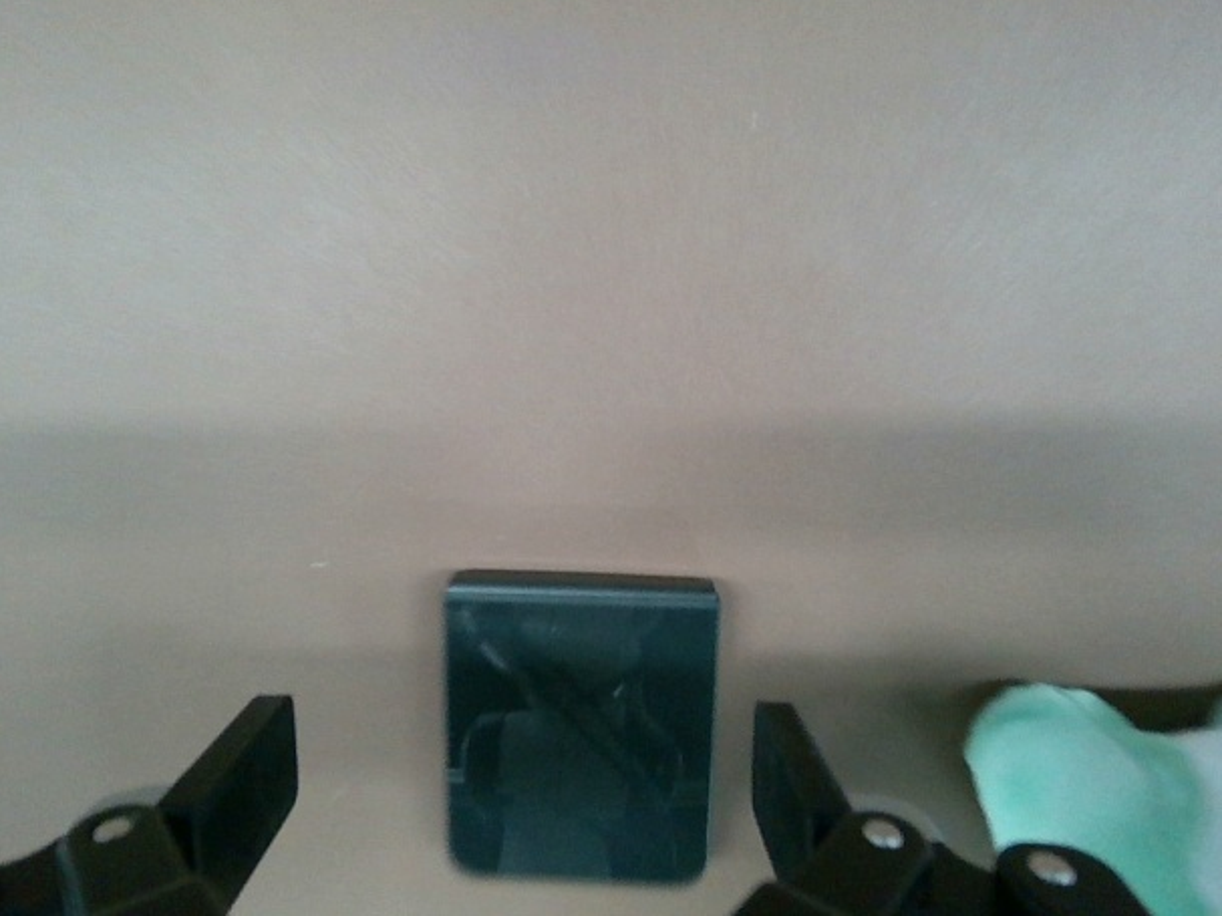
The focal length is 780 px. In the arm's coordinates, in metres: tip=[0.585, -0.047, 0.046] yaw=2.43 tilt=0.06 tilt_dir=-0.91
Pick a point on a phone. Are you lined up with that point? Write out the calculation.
Phone: at (578, 723)
Spot straight below the gripper: (551, 641)
Error right in the image ≈ 0.007 m
Error up in the image ≈ -0.025 m
Image right, in the arm's axes = (cos(yaw), sin(yaw)) = (cos(2.43), sin(2.43)) = (-0.757, 0.653)
Image up, in the arm's axes = (-sin(yaw), cos(yaw)) = (-0.653, -0.757)
Move = error right × image right + error up × image up = 0.007 × (-0.757, 0.653) + (-0.025) × (-0.653, -0.757) = (0.011, 0.023) m
Goal = tip + move = (0.585, -0.047) + (0.011, 0.023) = (0.596, -0.024) m
Length of the move = √(0.011² + 0.023²) = 0.025 m
Lined up (within 0.02 m)? 0.025 ≥ 0.02, so no
